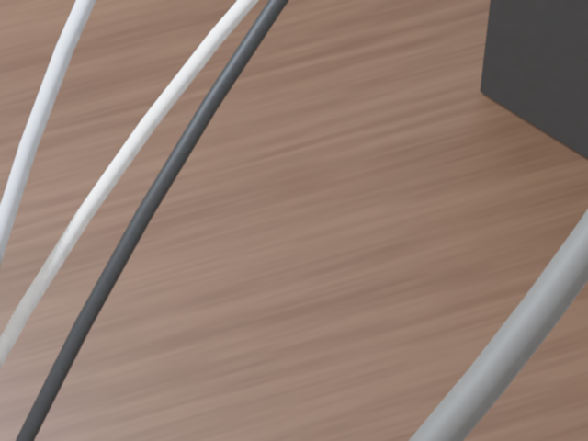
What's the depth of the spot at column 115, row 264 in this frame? 50.9 centimetres.
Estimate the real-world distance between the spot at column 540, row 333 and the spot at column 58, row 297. 25.7 centimetres.
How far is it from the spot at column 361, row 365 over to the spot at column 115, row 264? 29.3 centimetres.
